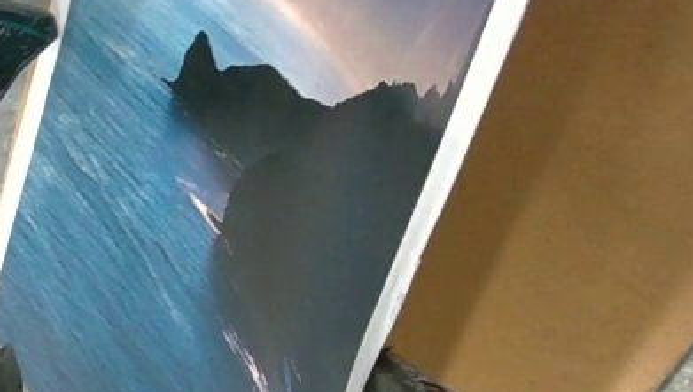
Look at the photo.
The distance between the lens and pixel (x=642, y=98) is 7.4 in.
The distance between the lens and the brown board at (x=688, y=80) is 7.2 in.
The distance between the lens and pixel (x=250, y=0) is 10.2 in.
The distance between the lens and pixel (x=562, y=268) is 7.9 in.
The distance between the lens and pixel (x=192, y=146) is 11.1 in.
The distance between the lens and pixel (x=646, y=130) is 7.4 in.
